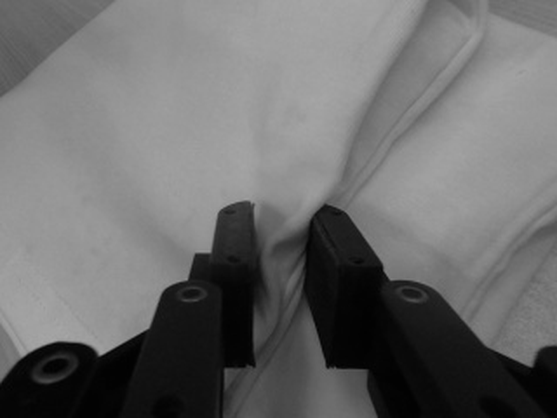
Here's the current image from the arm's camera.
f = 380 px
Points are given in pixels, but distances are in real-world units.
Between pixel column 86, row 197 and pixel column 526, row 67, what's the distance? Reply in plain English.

Around 143 mm, point to point.

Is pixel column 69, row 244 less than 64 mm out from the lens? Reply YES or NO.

NO

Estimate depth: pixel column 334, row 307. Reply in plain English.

The camera is 72 mm from pixel column 334, row 307.

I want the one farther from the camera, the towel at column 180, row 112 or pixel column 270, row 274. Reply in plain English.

The towel at column 180, row 112.

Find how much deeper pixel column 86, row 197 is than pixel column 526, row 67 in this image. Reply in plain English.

That's about 35 mm.

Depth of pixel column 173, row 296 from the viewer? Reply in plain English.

Maybe 65 mm.

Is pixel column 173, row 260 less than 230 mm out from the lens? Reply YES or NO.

YES

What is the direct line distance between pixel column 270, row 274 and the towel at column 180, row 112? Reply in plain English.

Close to 79 mm.

